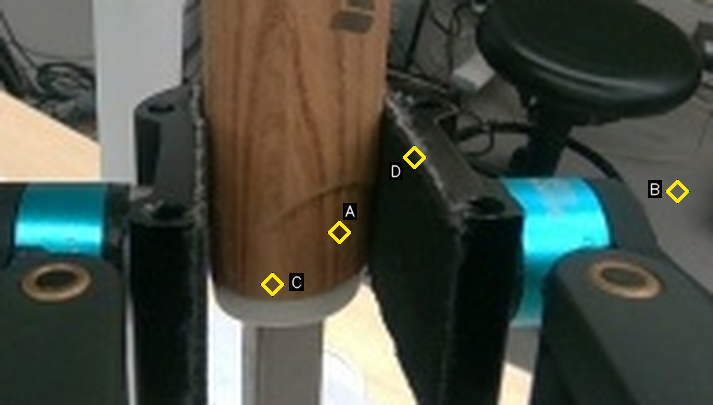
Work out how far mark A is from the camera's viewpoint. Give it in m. Approx. 0.103 meters
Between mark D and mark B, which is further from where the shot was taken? Mark B
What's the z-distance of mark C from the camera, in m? Approx. 0.104 meters
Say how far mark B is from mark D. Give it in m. Approx. 1.808 meters
